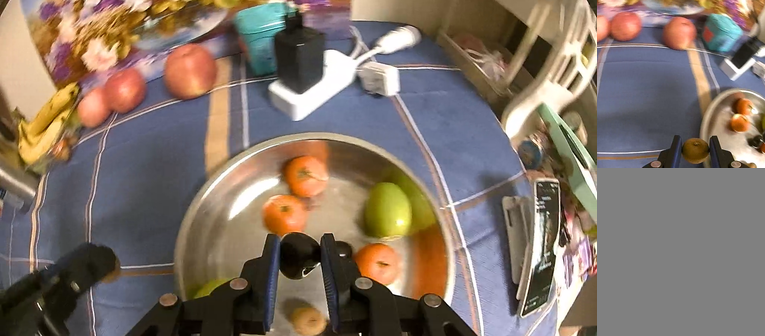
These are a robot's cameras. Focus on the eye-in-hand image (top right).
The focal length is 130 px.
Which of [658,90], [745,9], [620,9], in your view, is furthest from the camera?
[745,9]

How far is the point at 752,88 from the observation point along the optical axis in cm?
32.0

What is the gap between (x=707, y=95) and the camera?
25.5cm

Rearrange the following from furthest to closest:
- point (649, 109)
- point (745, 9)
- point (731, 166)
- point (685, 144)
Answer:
point (745, 9) > point (649, 109) > point (685, 144) > point (731, 166)

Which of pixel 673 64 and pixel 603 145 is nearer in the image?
pixel 603 145

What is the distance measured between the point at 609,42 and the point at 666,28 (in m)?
0.140

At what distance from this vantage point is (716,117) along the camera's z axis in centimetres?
23.5

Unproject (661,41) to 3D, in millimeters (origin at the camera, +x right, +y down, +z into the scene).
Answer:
(-50, -107, 319)

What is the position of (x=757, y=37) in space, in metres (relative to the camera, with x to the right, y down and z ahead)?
(0.160, -0.107, 0.243)

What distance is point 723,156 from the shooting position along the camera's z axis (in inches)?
3.15

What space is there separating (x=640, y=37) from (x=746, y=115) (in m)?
0.302

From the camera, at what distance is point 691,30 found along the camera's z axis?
0.286 metres

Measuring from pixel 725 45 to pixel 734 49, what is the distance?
0.248 feet

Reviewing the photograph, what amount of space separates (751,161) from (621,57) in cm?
34.4

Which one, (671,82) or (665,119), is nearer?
(665,119)

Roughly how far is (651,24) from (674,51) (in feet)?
0.388

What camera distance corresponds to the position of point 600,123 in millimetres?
179

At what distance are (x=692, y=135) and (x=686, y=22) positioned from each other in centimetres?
23.9

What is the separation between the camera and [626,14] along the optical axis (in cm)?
26.3

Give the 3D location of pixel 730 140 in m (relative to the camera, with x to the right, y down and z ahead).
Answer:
(0.093, 0.104, 0.220)

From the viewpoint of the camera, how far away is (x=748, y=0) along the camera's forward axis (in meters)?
0.310

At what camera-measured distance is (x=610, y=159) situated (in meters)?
0.153

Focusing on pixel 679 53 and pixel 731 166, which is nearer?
pixel 731 166
